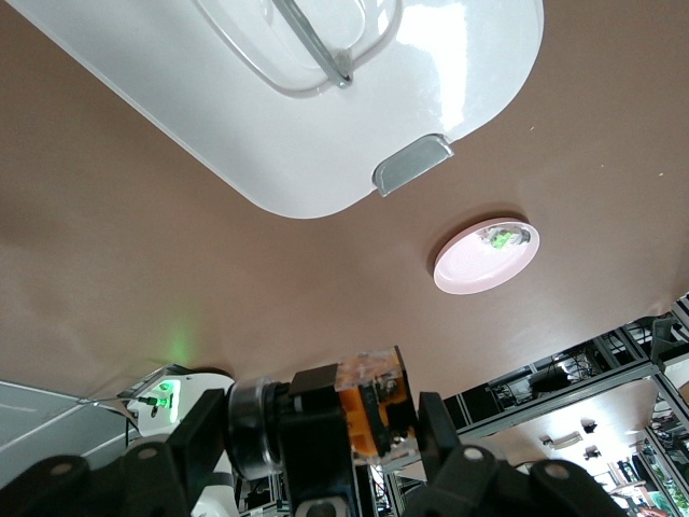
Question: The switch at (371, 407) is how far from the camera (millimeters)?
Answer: The switch at (371, 407) sits about 140 millimeters away.

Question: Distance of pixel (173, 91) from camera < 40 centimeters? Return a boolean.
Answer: True

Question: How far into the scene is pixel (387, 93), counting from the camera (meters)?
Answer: Somewhere near 0.272 meters.

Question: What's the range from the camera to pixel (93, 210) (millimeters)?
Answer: 473 millimeters.

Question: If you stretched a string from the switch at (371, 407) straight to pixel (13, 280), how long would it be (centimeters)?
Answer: roughly 58.5 centimeters

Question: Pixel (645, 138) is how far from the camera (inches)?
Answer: 22.8 inches.

